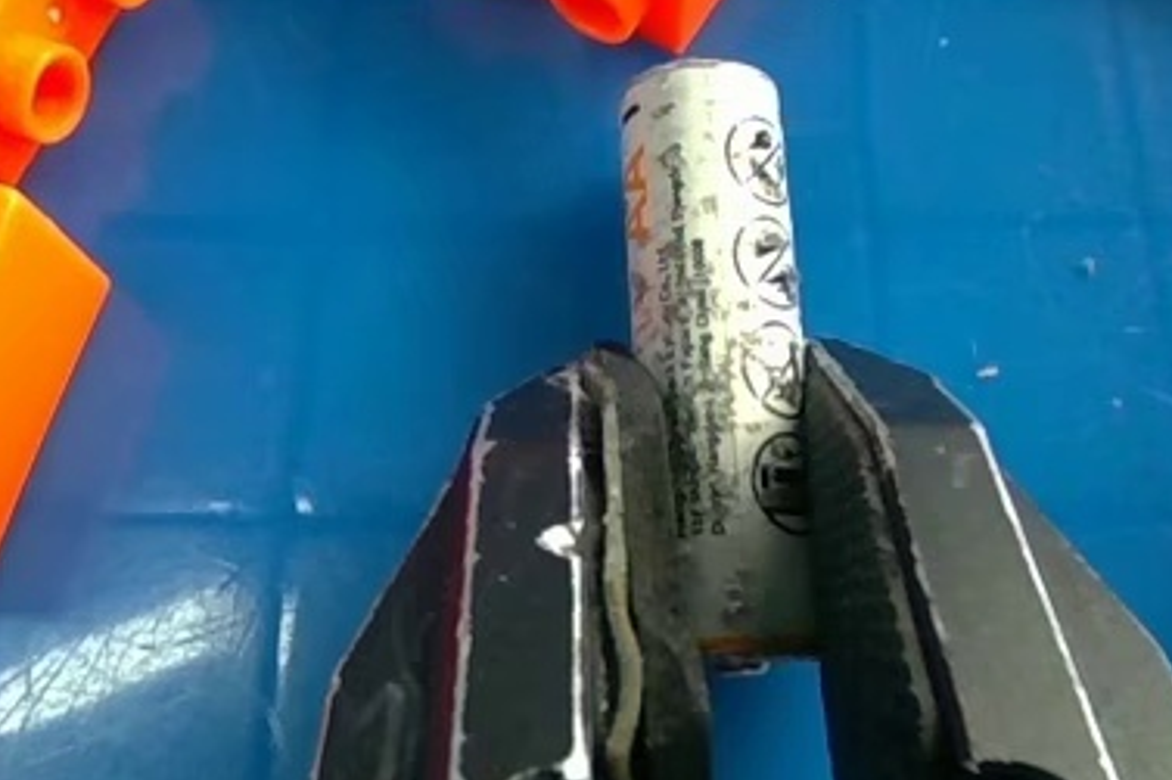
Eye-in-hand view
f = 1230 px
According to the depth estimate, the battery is 10 cm from the camera.
